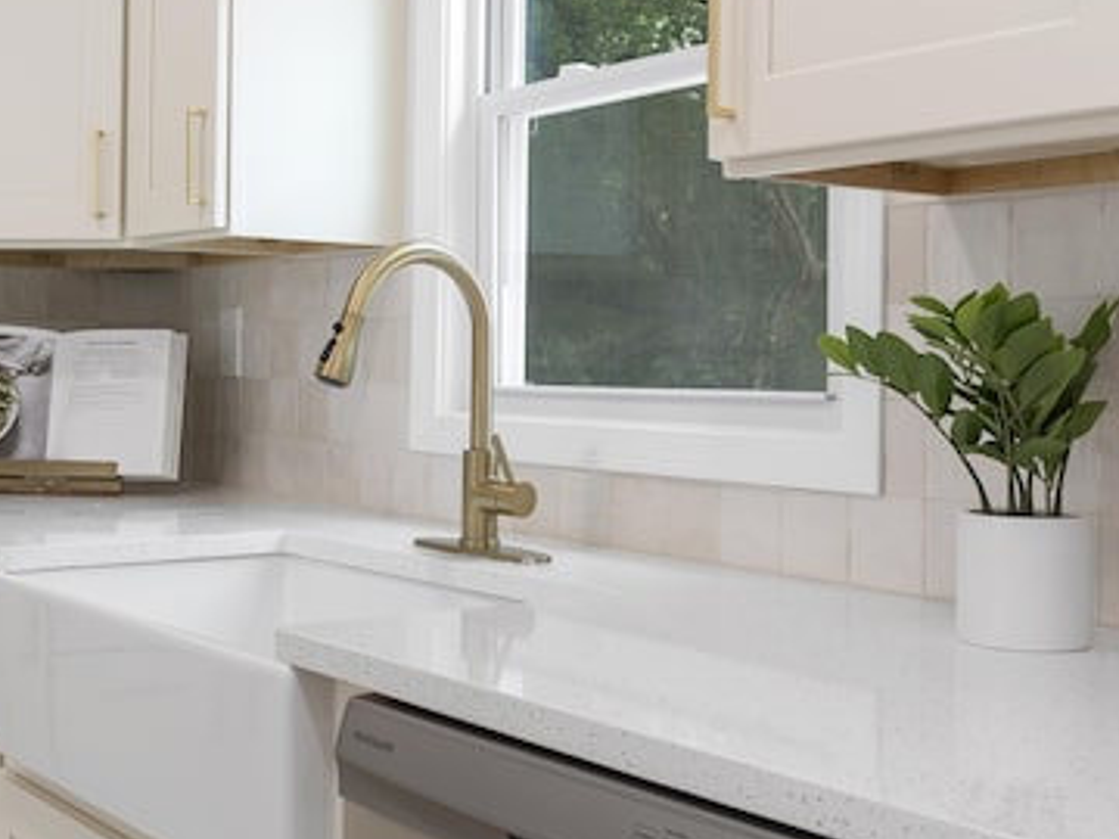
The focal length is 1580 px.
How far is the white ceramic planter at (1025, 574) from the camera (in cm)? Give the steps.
Endpoints: (953, 583), (1097, 583)
Real size: about 12.6 cm
Apparent size = 1097 - 953 = 144 px
Depth = focal length * real size / apparent size = 1580 * 12.6 / 144 = 138.2 cm
